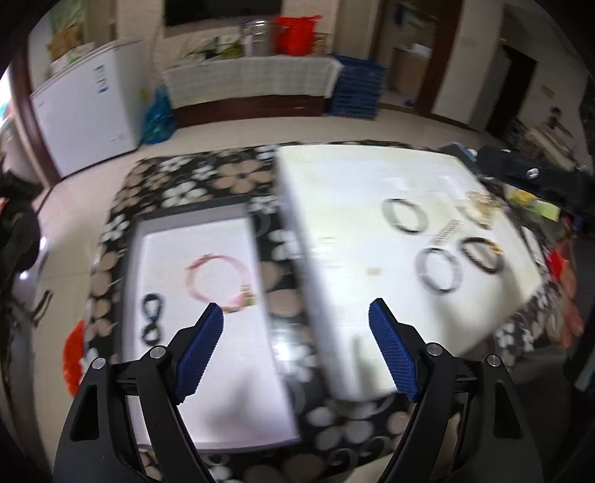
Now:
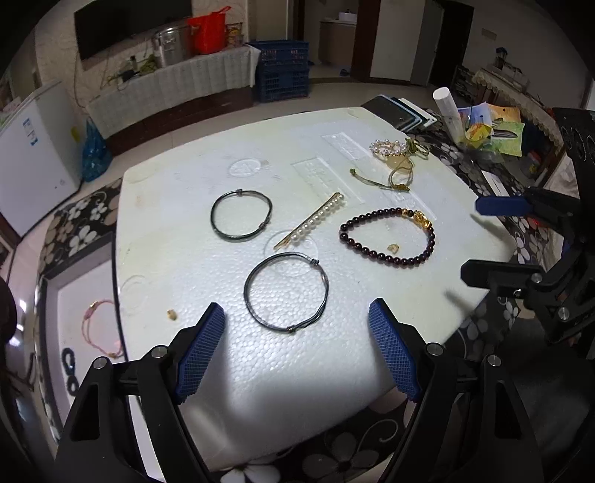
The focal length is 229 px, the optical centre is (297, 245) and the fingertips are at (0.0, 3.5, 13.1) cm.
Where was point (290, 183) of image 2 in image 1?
[428, 204]
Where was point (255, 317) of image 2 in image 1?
[431, 282]
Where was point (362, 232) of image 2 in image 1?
[469, 247]
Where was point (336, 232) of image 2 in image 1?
[458, 243]
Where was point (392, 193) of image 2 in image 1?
[481, 228]
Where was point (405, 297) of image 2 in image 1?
[489, 288]
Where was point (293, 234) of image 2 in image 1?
[439, 238]
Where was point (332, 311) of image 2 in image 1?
[462, 286]
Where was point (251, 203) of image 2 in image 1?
[411, 211]
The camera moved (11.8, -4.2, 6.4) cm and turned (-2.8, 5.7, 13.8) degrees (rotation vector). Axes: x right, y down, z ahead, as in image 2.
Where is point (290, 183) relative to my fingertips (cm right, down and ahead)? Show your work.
In image 1: (428, 204)
Lens distortion: too large to triangulate
Depth ≈ 17.8 cm
Right of the camera ≈ -0.6 cm
Down from the camera ≈ -5.0 cm
Offset = (right, down, depth) − fingertips = (-0.6, -5.0, 17.8) − (0.0, 3.5, 13.1) = (-0.6, -8.5, 4.7) cm
Would the fingertips close on that exact spot? no
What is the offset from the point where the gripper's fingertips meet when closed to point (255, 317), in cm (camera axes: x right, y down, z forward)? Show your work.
In image 1: (431, 282)
Lens distortion: too large to triangulate
Depth ≈ 11.8 cm
Right of the camera ≈ -2.3 cm
Down from the camera ≈ 3.9 cm
Offset = (right, down, depth) − fingertips = (-2.3, 3.9, 11.8) − (0.0, 3.5, 13.1) = (-2.3, 0.4, -1.3) cm
Would the fingertips close on that exact spot? maybe
